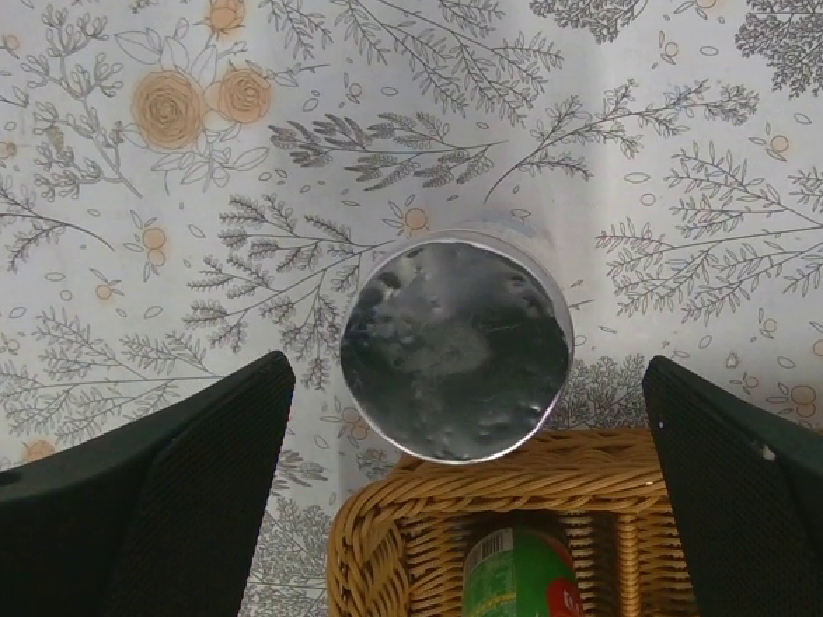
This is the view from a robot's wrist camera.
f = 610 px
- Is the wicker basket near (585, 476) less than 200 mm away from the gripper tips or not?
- Yes.
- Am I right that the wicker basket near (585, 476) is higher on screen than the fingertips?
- No.
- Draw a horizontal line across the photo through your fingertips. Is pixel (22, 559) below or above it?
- Pixel (22, 559) appears below the fingertips in the photo.
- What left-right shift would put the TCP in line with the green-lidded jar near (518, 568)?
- Roughly 1.9 cm right.
